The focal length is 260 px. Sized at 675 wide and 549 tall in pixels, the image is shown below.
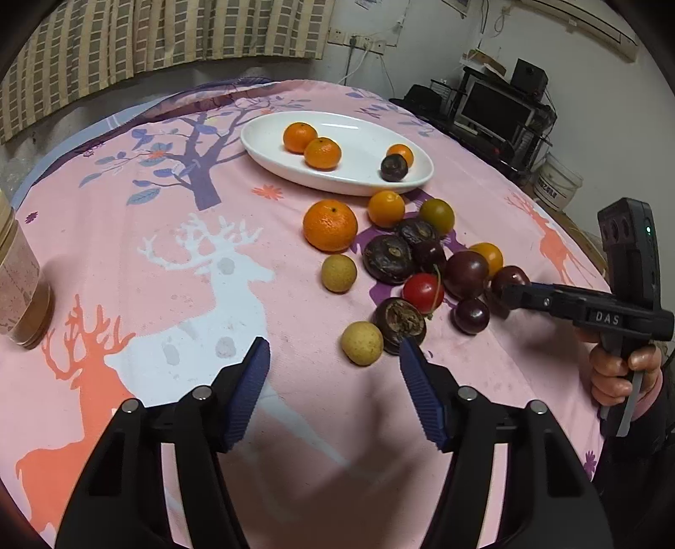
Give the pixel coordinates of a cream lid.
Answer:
(4,213)

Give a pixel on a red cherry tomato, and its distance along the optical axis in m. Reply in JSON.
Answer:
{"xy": [423, 290], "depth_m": 0.175}

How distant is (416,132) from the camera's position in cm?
47.7

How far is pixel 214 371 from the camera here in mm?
132

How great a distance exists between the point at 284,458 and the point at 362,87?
1.46 metres

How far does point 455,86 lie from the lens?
1.21 metres

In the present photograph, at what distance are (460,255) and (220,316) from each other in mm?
185

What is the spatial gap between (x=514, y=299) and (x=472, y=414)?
0.15 m

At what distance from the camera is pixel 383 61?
3.307 feet

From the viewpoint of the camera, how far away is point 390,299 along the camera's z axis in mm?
171

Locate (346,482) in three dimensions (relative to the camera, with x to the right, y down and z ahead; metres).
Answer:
(0.007, 0.108, 0.106)

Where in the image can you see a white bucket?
(557, 182)

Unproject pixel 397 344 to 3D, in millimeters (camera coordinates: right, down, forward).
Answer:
(39, 41, 153)

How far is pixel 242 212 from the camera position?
0.22m

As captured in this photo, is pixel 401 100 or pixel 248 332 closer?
pixel 248 332

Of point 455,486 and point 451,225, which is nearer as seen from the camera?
point 455,486

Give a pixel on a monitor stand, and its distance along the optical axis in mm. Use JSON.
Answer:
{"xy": [475, 131], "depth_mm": 1072}

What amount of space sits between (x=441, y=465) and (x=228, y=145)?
0.41 meters

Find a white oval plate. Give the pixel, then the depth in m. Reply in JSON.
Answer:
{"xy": [359, 142], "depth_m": 0.377}

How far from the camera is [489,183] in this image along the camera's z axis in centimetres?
39.2

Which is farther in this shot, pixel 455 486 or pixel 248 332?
pixel 248 332

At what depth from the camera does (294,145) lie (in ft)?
0.95

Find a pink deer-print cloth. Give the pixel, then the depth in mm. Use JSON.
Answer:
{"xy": [190, 275], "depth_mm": 170}
